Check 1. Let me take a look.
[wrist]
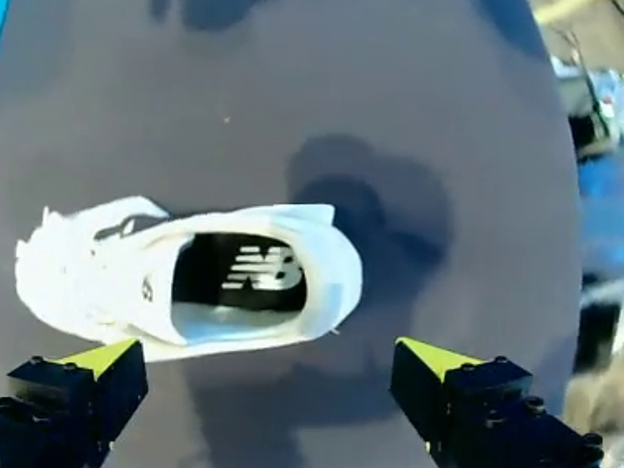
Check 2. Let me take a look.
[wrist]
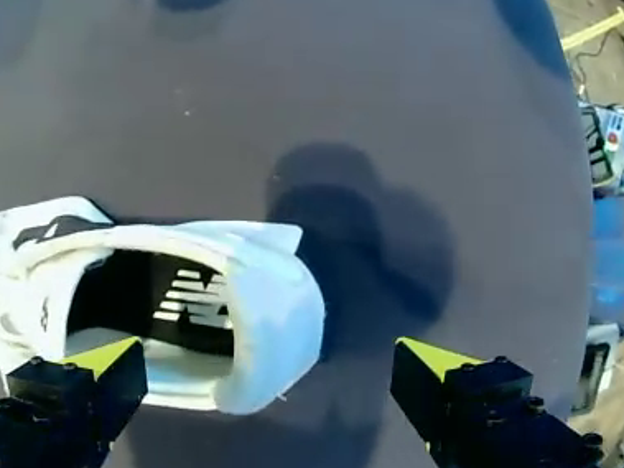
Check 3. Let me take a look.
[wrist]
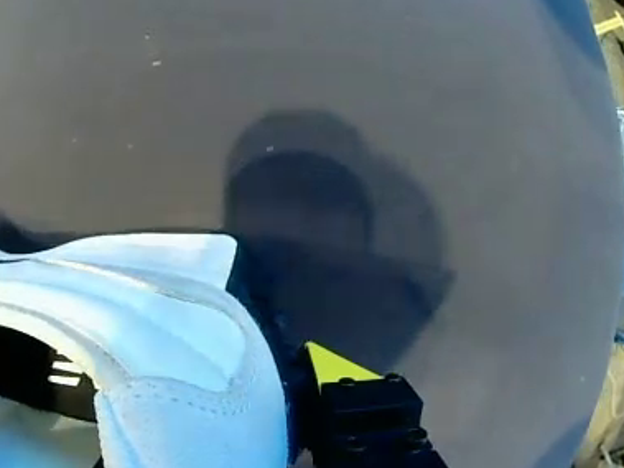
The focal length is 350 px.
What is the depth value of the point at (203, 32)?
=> It's about 15.1 centimeters away.
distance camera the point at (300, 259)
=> Close to 15.9 centimeters.
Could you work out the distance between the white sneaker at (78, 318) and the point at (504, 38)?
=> Approximately 24.1 centimeters.
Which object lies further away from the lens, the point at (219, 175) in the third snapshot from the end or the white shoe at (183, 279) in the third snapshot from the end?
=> It's the point at (219, 175) in the third snapshot from the end.
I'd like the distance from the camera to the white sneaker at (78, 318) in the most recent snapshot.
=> Depth: 6.1 centimeters.
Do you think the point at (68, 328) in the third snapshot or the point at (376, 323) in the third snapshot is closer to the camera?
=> The point at (68, 328) in the third snapshot is closer to the camera.
